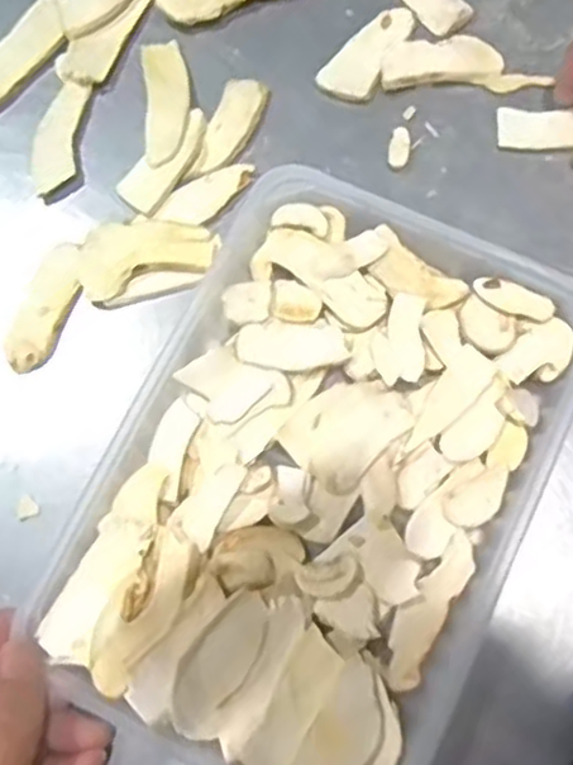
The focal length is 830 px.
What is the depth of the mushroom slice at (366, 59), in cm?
40.1
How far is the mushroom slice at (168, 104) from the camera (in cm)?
39.7
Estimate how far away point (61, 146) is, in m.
0.393
